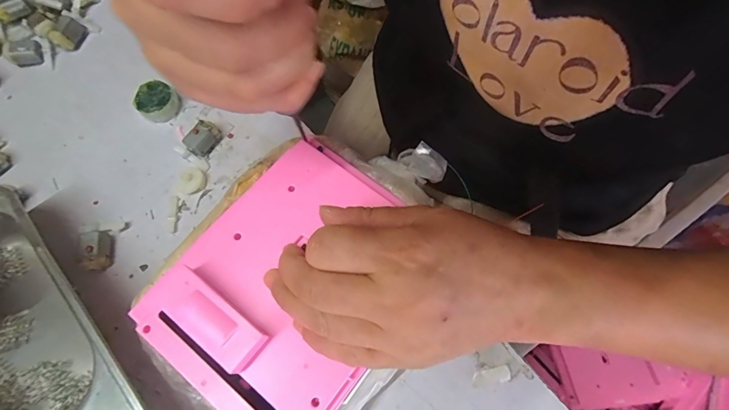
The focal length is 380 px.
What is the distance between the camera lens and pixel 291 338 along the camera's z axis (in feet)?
0.70

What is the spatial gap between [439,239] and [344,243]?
0.144 ft

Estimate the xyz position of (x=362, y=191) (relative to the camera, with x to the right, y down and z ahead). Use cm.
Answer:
(-0.1, -0.9, 24.5)

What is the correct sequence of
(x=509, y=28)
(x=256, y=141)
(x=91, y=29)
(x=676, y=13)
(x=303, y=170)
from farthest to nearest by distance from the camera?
1. (x=91, y=29)
2. (x=256, y=141)
3. (x=303, y=170)
4. (x=509, y=28)
5. (x=676, y=13)

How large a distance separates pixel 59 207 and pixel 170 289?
162 mm

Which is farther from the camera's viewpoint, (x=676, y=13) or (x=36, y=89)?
(x=36, y=89)

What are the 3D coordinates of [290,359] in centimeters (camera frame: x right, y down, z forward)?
(-4.1, 8.4, 20.8)

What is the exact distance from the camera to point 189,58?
0.500 ft

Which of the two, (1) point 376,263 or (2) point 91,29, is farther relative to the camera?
(2) point 91,29

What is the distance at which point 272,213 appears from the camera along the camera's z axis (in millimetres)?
241

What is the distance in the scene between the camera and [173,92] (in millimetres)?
326

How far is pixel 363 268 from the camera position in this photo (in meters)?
0.17

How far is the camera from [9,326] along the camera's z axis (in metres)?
0.26

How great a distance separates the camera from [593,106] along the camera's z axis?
189 mm

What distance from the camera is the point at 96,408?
21.6 centimetres

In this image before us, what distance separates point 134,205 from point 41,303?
0.293 feet

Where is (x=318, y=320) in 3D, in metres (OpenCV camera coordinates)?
(-0.022, 0.056, 0.186)

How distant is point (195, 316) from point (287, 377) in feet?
0.19

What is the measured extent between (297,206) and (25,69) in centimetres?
31.1

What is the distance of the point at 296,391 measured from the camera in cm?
20.2

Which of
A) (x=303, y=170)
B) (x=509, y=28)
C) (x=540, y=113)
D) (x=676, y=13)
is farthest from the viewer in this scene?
(x=303, y=170)

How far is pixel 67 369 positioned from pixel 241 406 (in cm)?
14.3
